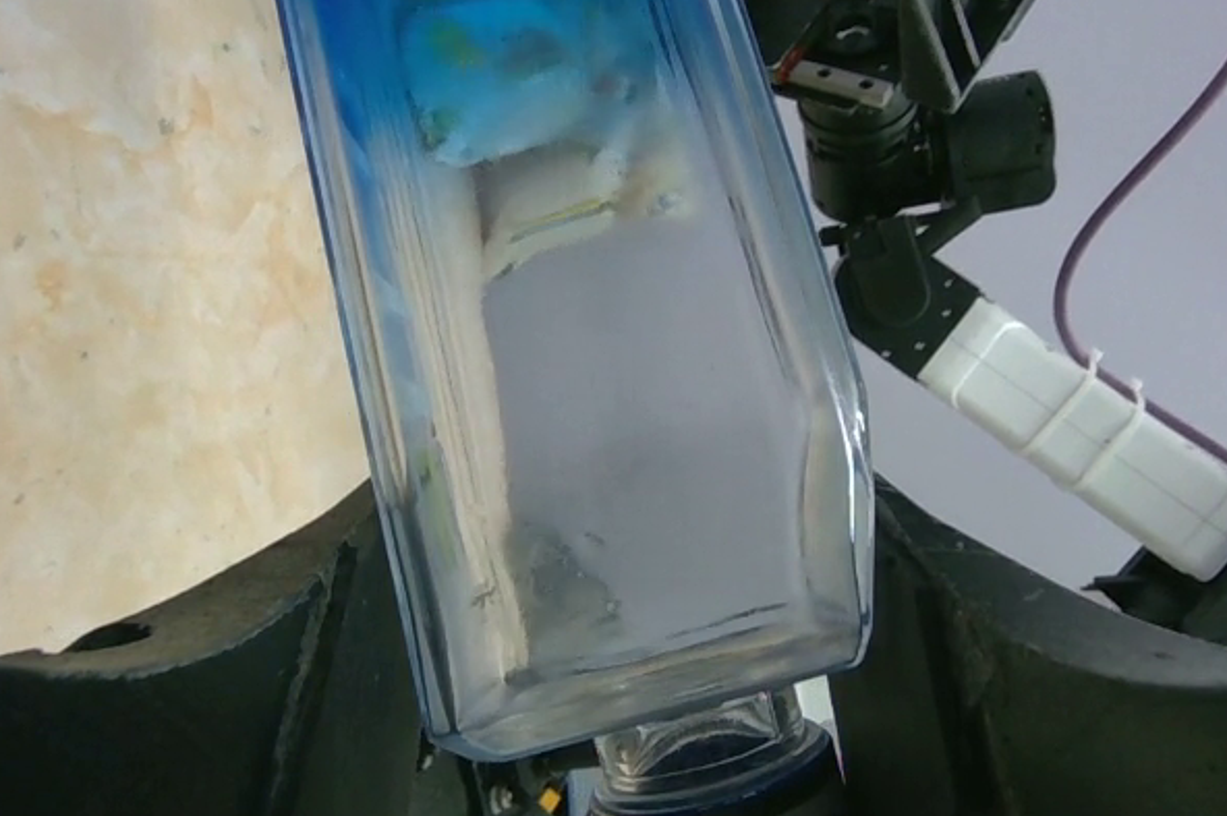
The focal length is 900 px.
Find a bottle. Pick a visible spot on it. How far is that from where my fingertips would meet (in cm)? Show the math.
Where the fingertips would meet: at (630, 462), depth ~ 14.9 cm
Bottle: at (606, 377), depth ~ 10.3 cm
Ahead = object depth - fingertip depth = 10.3 - 14.9 = -4.6 cm
Right of the fingertips ~ -0.3 cm
Down from the fingertips ~ -1.6 cm
Straight-line distance = sqrt(ahead**2 + right**2 + down**2) = sqrt((-4.6)**2 + (-0.3)**2 + (-1.6)**2) = 4.9 cm
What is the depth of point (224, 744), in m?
0.066
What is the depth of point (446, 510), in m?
0.101
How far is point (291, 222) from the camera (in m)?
0.391
